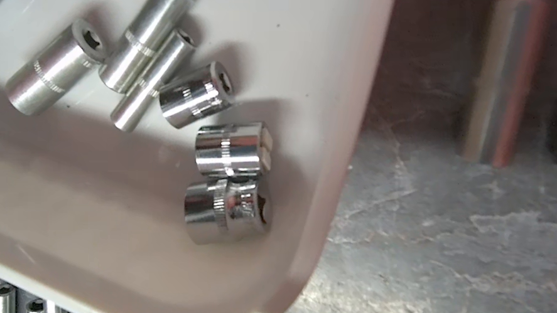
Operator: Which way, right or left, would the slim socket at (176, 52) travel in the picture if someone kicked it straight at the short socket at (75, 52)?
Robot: left
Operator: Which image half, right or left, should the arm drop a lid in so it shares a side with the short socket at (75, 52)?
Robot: left
